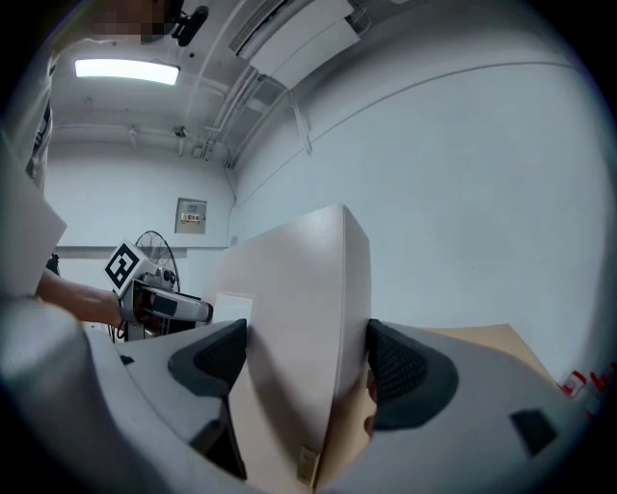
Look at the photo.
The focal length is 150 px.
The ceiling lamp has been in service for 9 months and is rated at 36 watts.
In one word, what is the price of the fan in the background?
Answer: Unknown.
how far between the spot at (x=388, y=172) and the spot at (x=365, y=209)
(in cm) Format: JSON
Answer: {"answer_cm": 24.8}
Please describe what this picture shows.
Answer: The picture shows a wide-angle view from a gripper whose dark-padded jaws are on either side of a pale, box-like object, in a room with white walls, with a person's arm and a second device bearing a black-and-white marker on the left.
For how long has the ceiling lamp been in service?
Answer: 9 months.
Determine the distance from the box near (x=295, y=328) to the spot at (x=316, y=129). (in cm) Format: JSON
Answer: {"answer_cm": 147.3}
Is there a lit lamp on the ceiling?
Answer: Yes, a lamp on the ceiling is lit.
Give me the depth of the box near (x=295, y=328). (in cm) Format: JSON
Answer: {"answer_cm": 7.1}
